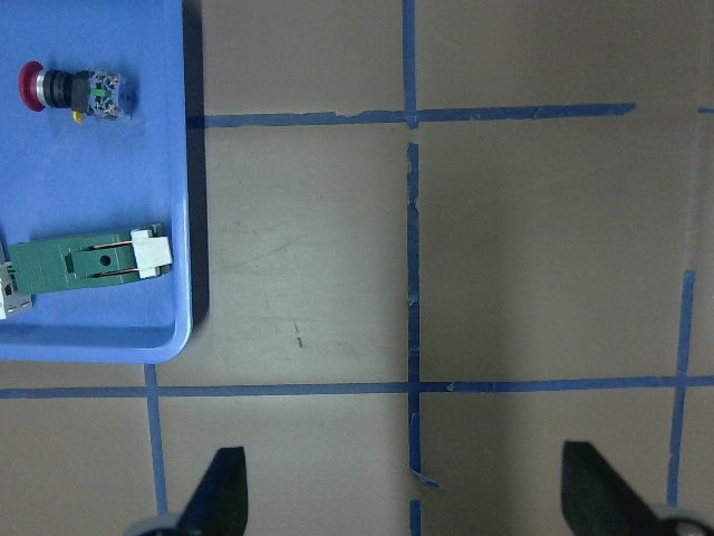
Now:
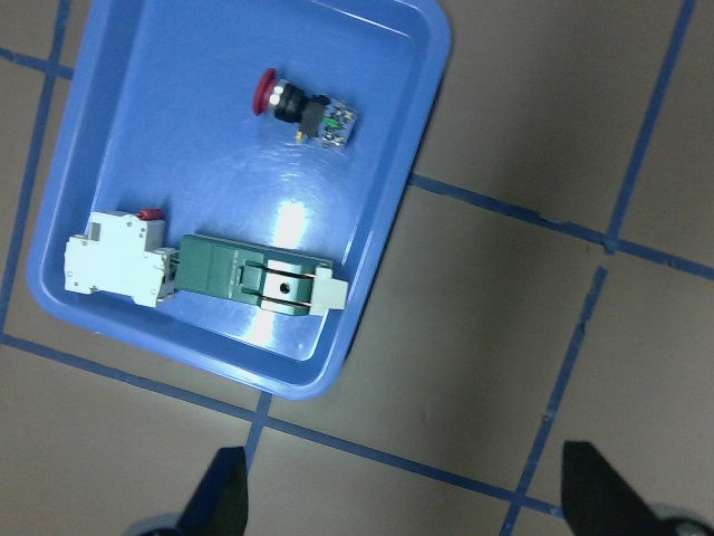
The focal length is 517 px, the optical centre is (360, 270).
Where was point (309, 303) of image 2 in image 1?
[136, 267]
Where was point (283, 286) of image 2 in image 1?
[104, 259]
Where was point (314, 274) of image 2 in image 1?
[131, 239]
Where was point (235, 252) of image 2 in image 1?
[58, 244]
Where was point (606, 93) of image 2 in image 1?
out of view
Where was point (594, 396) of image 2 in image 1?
[451, 269]
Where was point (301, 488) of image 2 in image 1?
[215, 443]
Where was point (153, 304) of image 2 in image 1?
[5, 316]
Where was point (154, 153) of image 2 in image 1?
out of view
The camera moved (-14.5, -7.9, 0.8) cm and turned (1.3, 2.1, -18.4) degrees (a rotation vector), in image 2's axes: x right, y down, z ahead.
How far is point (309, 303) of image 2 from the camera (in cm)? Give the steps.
Match in image 1: (136, 267)
Lens distortion: small
Without the rotation = (136, 267) rotated by (-1.3, -2.1, 18.4) degrees = (125, 204)
Disparity in x = 125 - 309 = -184 px
Pixels from centre = 125 - 360 = -235 px
Depth = (focal length × move right - pixels from centre × move ahead) / disparity = (517 × (-14.5) - (-235) × 0.8) / (-184) = (-7496.5 - (-188)) / (-184) = -7308.5 / (-184) = 39.7 cm
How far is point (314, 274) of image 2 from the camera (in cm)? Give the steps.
Match in image 1: (131, 239)
Lens distortion: small
Without the rotation = (131, 239) rotated by (-1.3, -2.1, 18.4) degrees = (129, 175)
Disparity in x = 129 - 314 = -185 px
Pixels from centre = 129 - 360 = -231 px
Depth = (focal length × move right - pixels from centre × move ahead) / disparity = (517 × (-14.5) - (-231) × 0.8) / (-185) = (-7496.5 - (-184.8)) / (-185) = -7311.7 / (-185) = 39.5 cm
